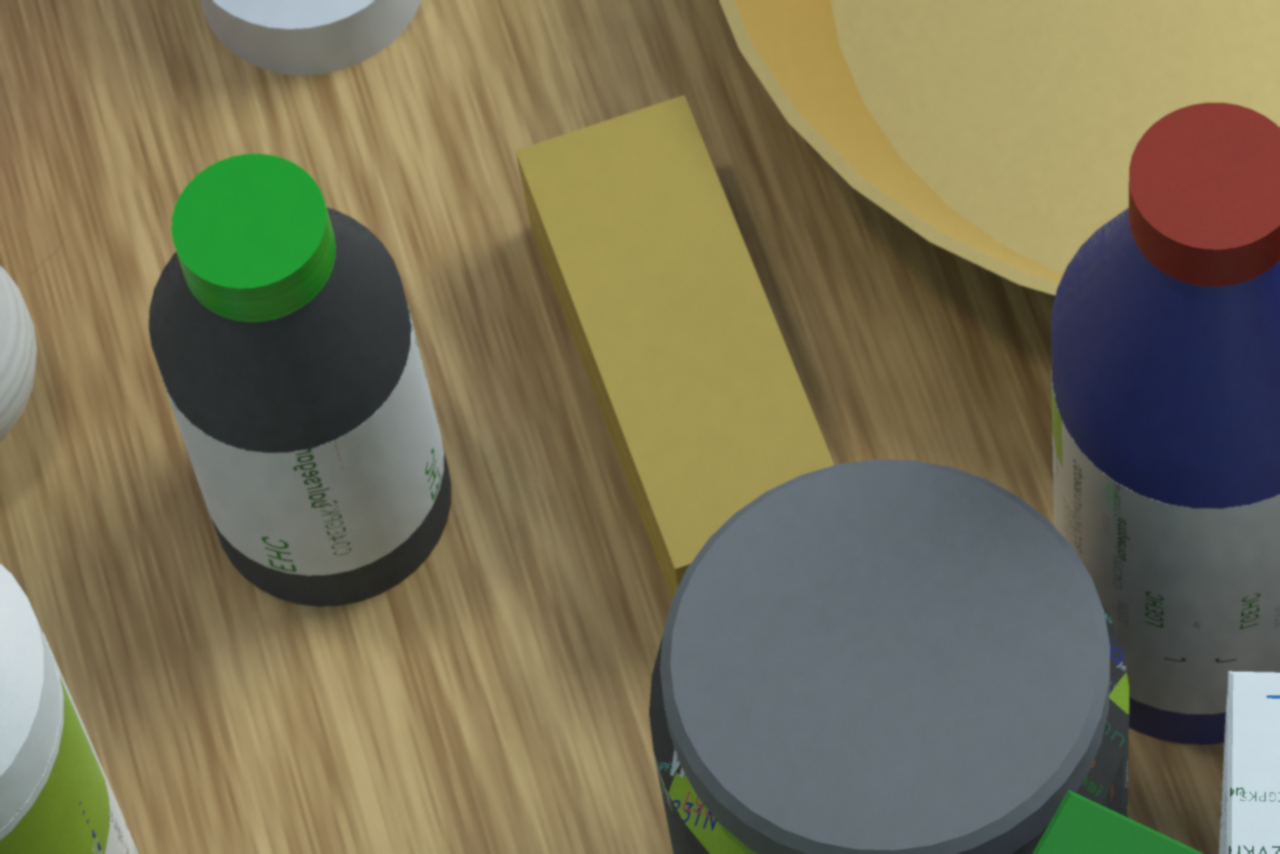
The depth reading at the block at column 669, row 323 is 1013 mm.
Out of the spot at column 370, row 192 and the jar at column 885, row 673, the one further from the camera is the spot at column 370, row 192.
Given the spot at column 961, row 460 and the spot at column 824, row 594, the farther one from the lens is the spot at column 961, row 460.
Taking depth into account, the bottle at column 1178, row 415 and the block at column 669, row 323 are 162 mm apart.
